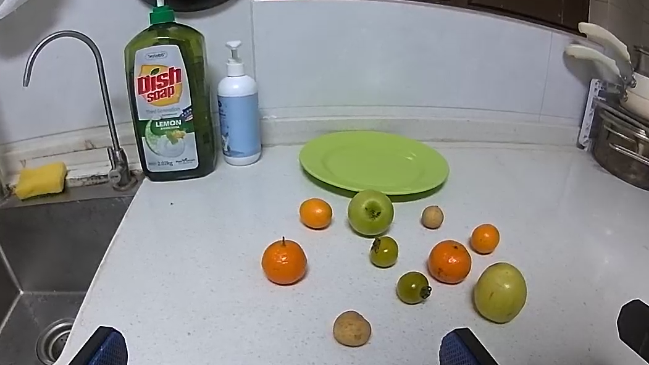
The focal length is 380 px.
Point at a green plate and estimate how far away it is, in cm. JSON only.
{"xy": [351, 161], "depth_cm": 57.3}
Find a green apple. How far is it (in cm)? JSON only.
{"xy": [498, 294], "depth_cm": 27.8}
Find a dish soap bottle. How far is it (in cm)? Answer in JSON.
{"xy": [165, 58], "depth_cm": 44.4}
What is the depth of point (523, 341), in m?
0.27
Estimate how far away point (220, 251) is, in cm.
39.8
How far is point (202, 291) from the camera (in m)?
0.35
